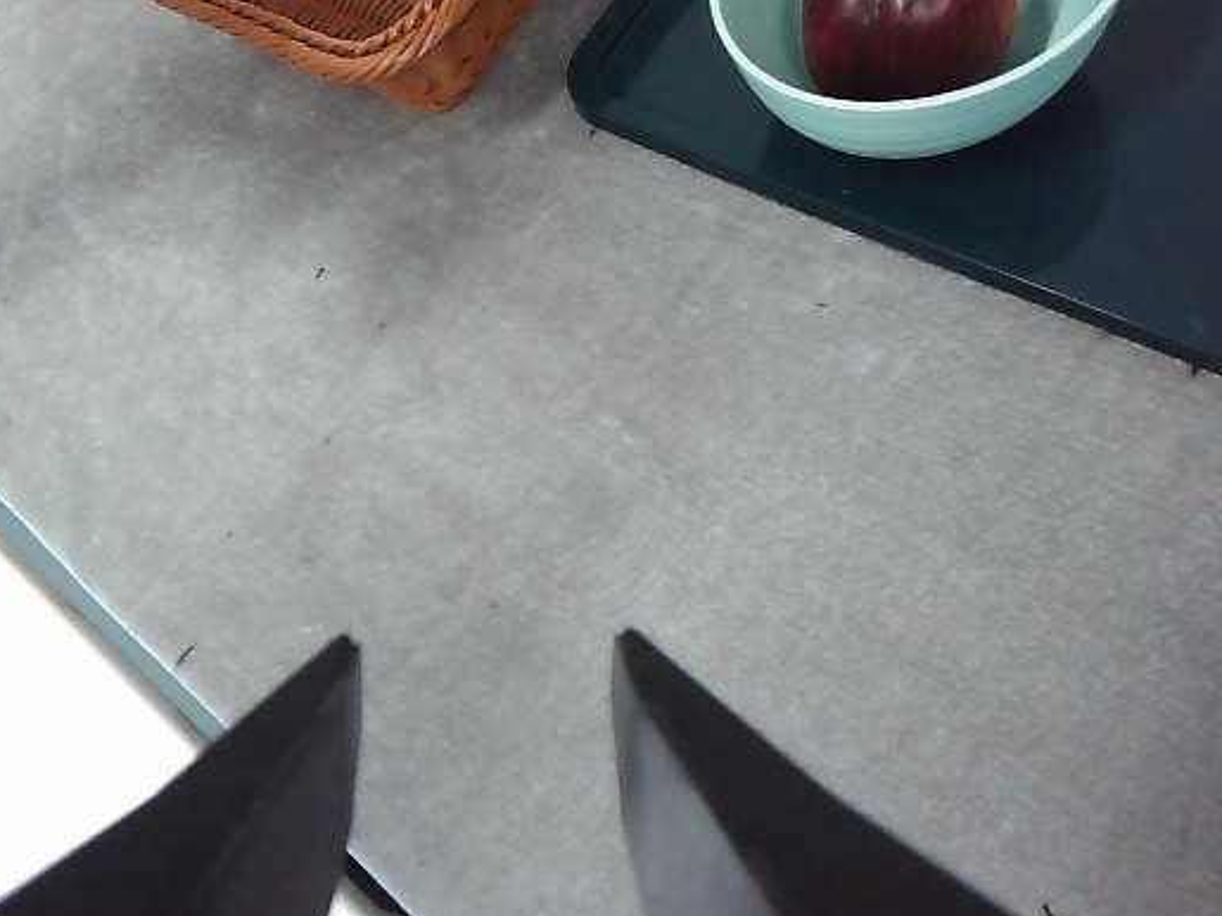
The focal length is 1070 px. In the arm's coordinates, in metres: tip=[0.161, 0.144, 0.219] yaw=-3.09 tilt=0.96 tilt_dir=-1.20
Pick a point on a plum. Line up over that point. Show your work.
Plum: at (907, 1)
Spot straight below the gripper: (786, 876)
Gap right in the image ≈ 0.076 m
Gap up in the image ≈ 0.227 m
Image right, in the arm's axes = (cos(yaw), sin(yaw)) = (cos(-3.09), sin(-3.09)) = (-0.999, -0.052)
Image up, in the arm's axes = (-sin(yaw), cos(yaw)) = (0.052, -0.999)
Move = gap right · image right + gap up · image up = 0.076 · (-0.999, -0.052) + 0.227 · (0.052, -0.999) = (-0.064, -0.231) m
Goal = tip + move = (0.161, 0.144) + (-0.064, -0.231) = (0.097, -0.087) m
Distance to move = √((-0.064)² + (-0.231)²) = 0.240 m
Lined up to begin with (within 0.02 m)? 0.240 ≥ 0.02, so no
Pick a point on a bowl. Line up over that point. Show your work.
Bowl: at (748, 46)
Spot straight below the gripper: (786, 876)
Gap right in the image ≈ 0.029 m, after correcting for the viewing angle (in raw pixels, the point is left of the landing spot)
Gap up in the image ≈ 0.241 m
Image right, in the arm's axes = (cos(yaw), sin(yaw)) = (cos(-3.09), sin(-3.09)) = (-0.999, -0.052)
Image up, in the arm's axes = (-sin(yaw), cos(yaw)) = (0.052, -0.999)
Move = gap right · image right + gap up · image up = 0.029 · (-0.999, -0.052) + 0.241 · (0.052, -0.999) = (-0.016, -0.242) m
Goal = tip + move = (0.161, 0.144) + (-0.016, -0.242) = (0.145, -0.098) m
Distance to move = √((-0.016)² + (-0.242)²) = 0.243 m
Lined up to begin with (within 0.02 m)? 0.243 ≥ 0.02, so no
